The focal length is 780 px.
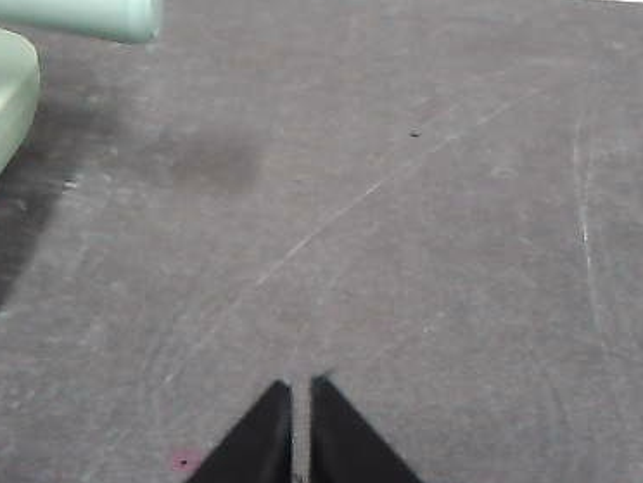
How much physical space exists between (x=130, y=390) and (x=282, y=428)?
184 mm

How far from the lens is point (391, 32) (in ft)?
1.946

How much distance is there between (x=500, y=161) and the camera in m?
0.441

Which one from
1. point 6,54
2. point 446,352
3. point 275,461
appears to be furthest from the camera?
point 6,54

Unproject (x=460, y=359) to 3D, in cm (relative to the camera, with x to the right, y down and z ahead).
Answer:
(5.4, 4.6, 30.6)

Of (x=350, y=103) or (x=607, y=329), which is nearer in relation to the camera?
(x=607, y=329)

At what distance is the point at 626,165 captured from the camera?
45.2 cm

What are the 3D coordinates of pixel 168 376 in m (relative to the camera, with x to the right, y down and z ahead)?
(-0.055, 0.049, 0.282)

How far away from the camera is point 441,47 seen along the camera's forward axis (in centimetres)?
57.6

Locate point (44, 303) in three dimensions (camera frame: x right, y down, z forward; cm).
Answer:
(-10.9, 2.5, 30.5)

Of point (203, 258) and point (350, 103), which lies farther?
point (350, 103)

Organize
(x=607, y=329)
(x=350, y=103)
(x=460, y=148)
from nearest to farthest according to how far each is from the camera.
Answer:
1. (x=607, y=329)
2. (x=460, y=148)
3. (x=350, y=103)

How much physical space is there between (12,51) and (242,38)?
220mm

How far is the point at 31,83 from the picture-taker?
1.155 ft

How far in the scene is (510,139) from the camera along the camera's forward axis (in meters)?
0.465

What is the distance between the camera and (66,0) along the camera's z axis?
0.276 metres

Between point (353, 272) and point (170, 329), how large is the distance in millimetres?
87

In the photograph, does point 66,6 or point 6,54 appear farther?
point 6,54

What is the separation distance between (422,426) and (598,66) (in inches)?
15.51

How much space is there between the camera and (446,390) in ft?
0.956

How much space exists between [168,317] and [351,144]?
0.175 meters

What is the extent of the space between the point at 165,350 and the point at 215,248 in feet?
0.223

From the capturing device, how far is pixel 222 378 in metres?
0.284
